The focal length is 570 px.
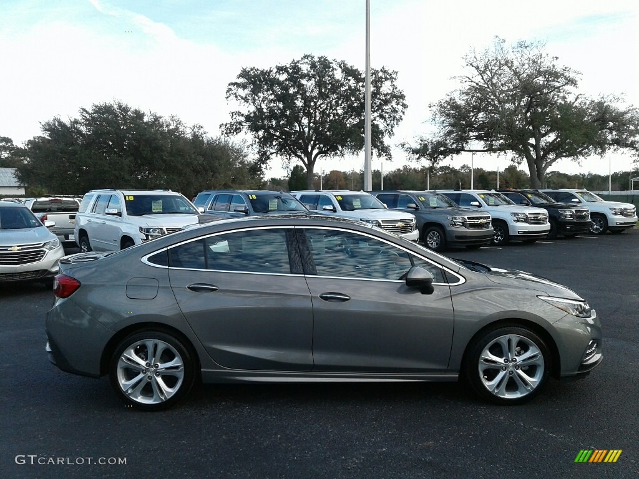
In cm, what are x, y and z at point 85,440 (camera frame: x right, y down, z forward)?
(-163, 140, 395)

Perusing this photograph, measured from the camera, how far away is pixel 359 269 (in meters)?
4.54

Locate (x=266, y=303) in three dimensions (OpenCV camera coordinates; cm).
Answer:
(-42, 50, 441)

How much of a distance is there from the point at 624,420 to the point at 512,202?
17401mm

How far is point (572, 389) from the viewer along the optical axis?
16.1 feet

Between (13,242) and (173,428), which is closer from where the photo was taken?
(173,428)

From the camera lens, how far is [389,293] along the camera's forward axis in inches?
175

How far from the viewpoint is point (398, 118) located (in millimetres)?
41375

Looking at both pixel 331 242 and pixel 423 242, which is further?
pixel 423 242

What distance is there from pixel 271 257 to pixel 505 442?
7.19 ft

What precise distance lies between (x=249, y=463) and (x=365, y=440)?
2.74 ft

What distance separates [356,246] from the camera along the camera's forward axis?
4.61 meters

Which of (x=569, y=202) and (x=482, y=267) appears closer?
(x=482, y=267)

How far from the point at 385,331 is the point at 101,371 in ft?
7.43

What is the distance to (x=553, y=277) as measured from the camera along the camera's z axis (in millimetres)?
11266

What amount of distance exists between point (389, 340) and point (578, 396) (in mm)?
1738

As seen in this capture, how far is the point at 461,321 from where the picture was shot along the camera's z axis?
4434 millimetres

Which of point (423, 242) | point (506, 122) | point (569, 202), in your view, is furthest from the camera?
point (506, 122)

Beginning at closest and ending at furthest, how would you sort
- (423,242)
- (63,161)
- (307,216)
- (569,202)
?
(307,216) → (423,242) → (569,202) → (63,161)

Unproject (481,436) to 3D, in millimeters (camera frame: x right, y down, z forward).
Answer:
(1135, 1384, 3969)

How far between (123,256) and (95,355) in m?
0.81

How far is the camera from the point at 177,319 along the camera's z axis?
14.4 ft

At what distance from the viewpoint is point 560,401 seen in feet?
15.2
